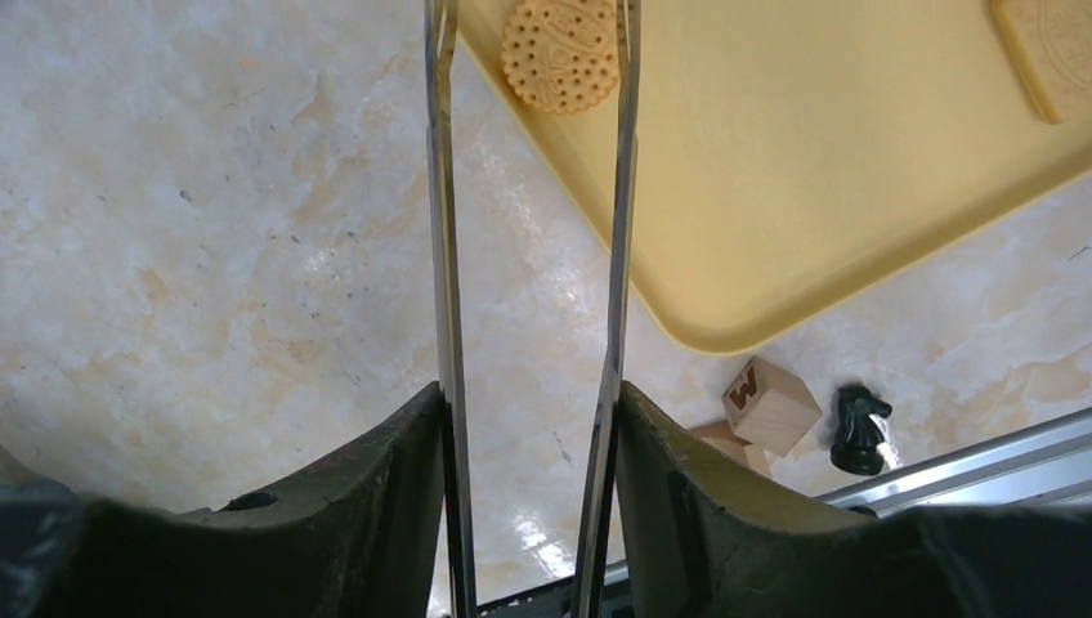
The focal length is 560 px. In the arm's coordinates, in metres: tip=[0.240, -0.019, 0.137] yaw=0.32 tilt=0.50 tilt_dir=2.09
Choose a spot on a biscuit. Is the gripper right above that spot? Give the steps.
Biscuit: pixel (559, 41)
Going straight down, the gripper lands at: (565, 258)
Offset right in the picture ≈ -0.003 m
Offset up in the picture ≈ 0.092 m
Picture right, in the arm's axes = (cos(yaw), sin(yaw)) = (cos(0.32), sin(0.32)) = (0.949, 0.315)
Picture up, in the arm's axes = (-sin(yaw), cos(yaw)) = (-0.315, 0.949)
Move = offset right × picture right + offset up × picture up = -0.003 × (0.949, 0.315) + 0.092 × (-0.315, 0.949) = (-0.032, 0.086) m
Goal = tip + move = (0.240, -0.019) + (-0.032, 0.086) = (0.208, 0.067) m
Length of the move = √((-0.032)² + 0.086²) = 0.092 m
Lined up (within 0.02 m)? 0.092 ≥ 0.02, so no
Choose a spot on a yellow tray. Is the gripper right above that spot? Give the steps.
Yellow tray: pixel (847, 138)
Going straight down, the gripper lands at: (565, 258)
Offset right in the picture ≈ 0.117 m
Offset up in the picture ≈ 0.057 m
Picture right, in the arm's axes = (cos(yaw), sin(yaw)) = (cos(0.32), sin(0.32)) = (0.949, 0.315)
Picture up, in the arm's axes = (-sin(yaw), cos(yaw)) = (-0.315, 0.949)
Move = offset right × picture right + offset up × picture up = 0.117 × (0.949, 0.315) + 0.057 × (-0.315, 0.949) = (0.093, 0.091) m
Goal = tip + move = (0.240, -0.019) + (0.093, 0.091) = (0.333, 0.072) m
Length of the move = √(0.093² + 0.091²) = 0.130 m
Lined up (within 0.02 m)? 0.130 ≥ 0.02, so no
